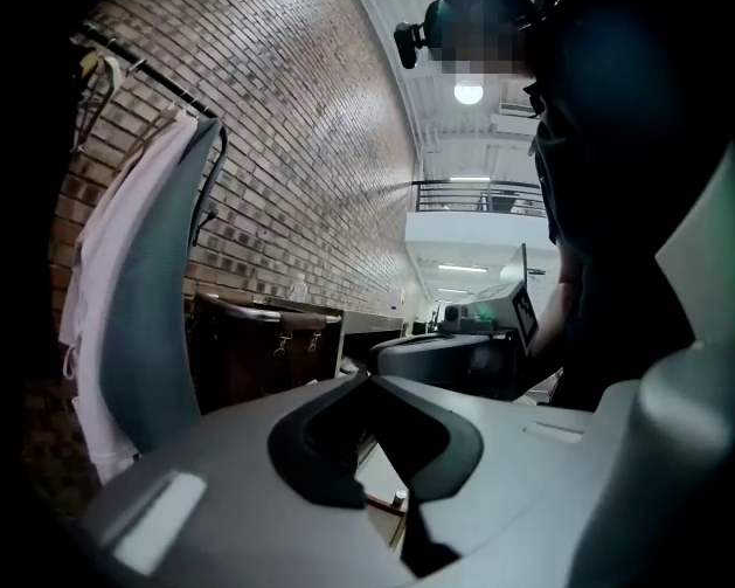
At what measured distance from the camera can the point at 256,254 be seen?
0.703 meters

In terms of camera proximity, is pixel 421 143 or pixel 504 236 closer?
pixel 504 236

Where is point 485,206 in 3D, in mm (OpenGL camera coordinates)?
(2282, 1692, -2824)

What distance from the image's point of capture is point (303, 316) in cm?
41.0

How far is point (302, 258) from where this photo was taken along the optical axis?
38.22 inches

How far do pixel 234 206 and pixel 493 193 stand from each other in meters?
4.036

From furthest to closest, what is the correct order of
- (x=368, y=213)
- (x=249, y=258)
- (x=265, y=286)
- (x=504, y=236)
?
(x=504, y=236) → (x=368, y=213) → (x=265, y=286) → (x=249, y=258)

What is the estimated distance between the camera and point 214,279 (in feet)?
1.782

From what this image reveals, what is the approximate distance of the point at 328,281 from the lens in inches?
48.79

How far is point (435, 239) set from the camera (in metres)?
2.953

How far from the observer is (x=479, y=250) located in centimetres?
288.5

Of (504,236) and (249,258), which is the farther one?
(504,236)

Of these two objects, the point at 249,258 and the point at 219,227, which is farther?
the point at 249,258

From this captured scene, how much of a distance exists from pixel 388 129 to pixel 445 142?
2.885m

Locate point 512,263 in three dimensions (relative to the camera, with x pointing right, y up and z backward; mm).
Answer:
(1442, 299, -1454)

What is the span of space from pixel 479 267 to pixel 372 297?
10.159ft

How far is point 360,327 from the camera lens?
2.159 ft

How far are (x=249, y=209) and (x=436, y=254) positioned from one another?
352.1 centimetres

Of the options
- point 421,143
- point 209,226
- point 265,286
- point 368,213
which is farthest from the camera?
point 421,143

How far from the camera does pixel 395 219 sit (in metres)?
2.563

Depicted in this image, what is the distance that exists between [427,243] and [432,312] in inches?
126.03

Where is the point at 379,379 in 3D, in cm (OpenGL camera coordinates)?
(0.7, -5.0, -9.8)

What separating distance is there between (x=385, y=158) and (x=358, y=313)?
2245mm
